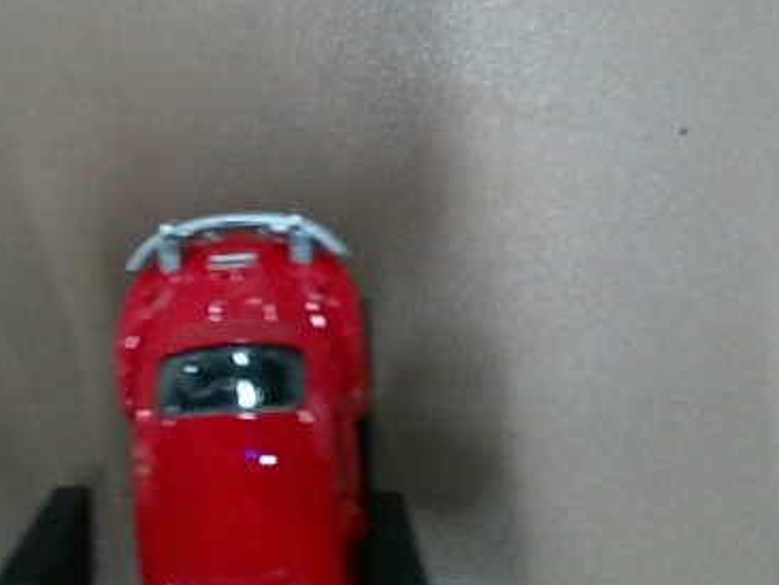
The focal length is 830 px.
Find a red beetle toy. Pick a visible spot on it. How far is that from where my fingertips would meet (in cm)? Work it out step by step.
Where the fingertips would meet: at (229, 537), depth ≈ 16.4 cm
Red beetle toy: at (243, 356), depth ≈ 13.0 cm
Ahead = object depth - fingertip depth = 13.0 - 16.4 = -3.4 cm
Right of the fingertips ≈ 0.4 cm
Down from the fingertips ≈ -4.1 cm
Straight-line distance = √(ahead² + right² + down²) = √((-3.4)² + 0.4² + (-4.1)²) = 5.3 cm
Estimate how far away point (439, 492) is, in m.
0.171
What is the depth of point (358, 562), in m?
0.139
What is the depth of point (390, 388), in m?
0.168
